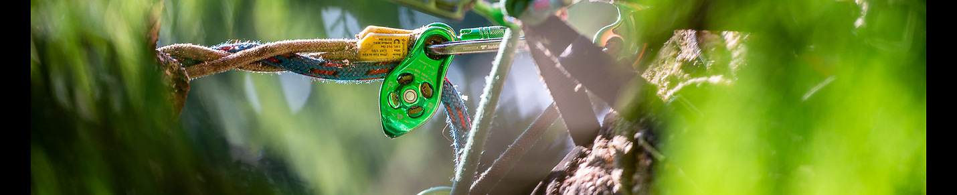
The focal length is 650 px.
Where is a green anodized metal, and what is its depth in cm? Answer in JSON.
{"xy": [415, 84], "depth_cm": 56.8}
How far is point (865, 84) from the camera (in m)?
0.305
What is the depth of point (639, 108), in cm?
39.6
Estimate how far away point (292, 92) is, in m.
0.802
